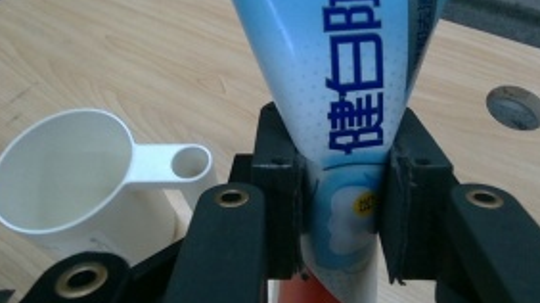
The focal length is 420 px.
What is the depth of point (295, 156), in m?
0.080
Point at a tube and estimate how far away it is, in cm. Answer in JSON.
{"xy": [341, 20], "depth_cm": 7.0}
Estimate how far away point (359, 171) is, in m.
0.081
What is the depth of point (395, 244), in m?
0.080
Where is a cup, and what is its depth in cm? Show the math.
Location: (71, 171)
Opposite edges: (1, 155), (170, 215)
Span in the image = √((170 - 1)² + (215 - 155)²) = 179 px
Real span ≈ 10.2 cm
Depth = focal length · real span / span in the image = 420 · 10.2 / 179 = 23.9 cm
